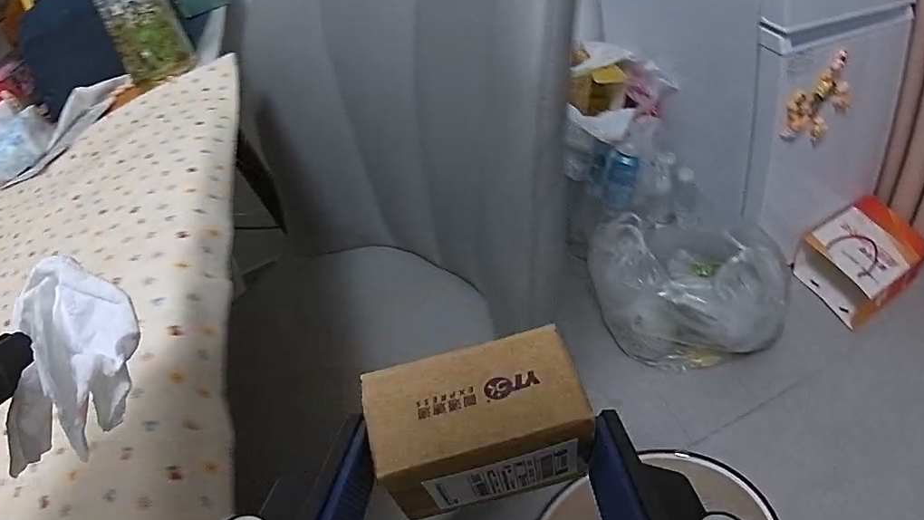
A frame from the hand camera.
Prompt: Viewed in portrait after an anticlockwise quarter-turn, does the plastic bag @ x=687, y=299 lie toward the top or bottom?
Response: Top.

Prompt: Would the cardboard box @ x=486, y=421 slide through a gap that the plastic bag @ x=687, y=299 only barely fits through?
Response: Yes.

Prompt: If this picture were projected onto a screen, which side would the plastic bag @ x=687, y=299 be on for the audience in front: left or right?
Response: Right.

